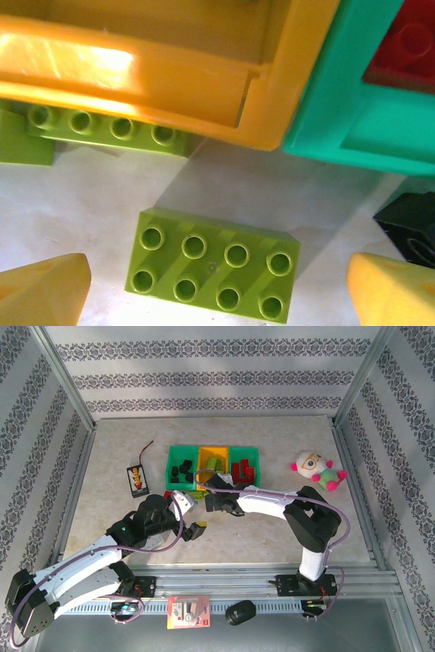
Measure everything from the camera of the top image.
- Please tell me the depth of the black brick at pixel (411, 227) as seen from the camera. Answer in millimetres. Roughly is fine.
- 96 mm
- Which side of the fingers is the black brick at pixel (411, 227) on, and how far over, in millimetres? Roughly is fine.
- 70 mm right
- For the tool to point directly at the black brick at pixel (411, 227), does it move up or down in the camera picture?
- up
